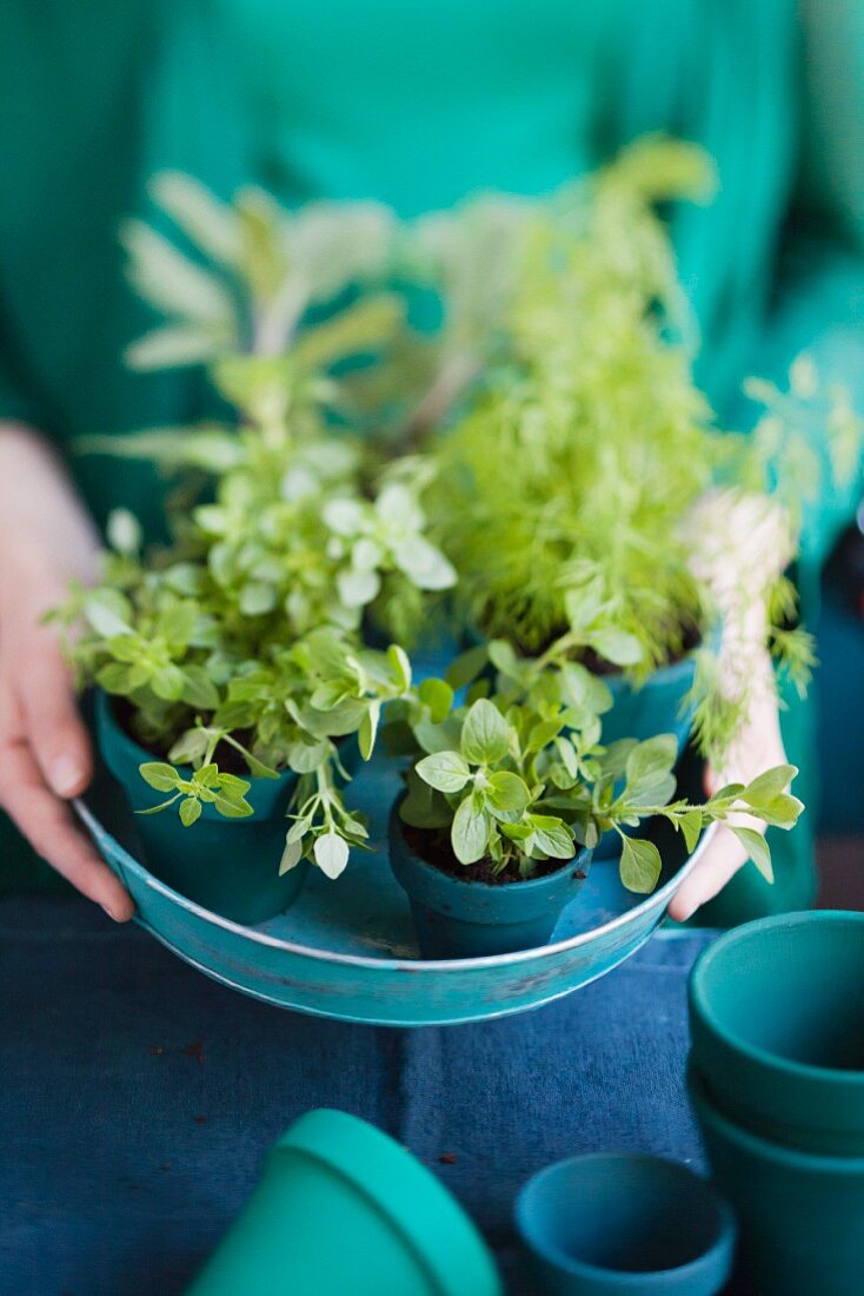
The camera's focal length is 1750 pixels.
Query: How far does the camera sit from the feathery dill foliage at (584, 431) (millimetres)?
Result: Roughly 769 millimetres.
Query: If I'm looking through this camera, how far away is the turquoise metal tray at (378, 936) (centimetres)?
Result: It's 65.7 centimetres away.
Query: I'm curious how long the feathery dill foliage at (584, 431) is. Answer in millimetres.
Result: around 221 millimetres
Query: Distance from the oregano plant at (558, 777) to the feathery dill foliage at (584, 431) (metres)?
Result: About 0.206 metres apart.
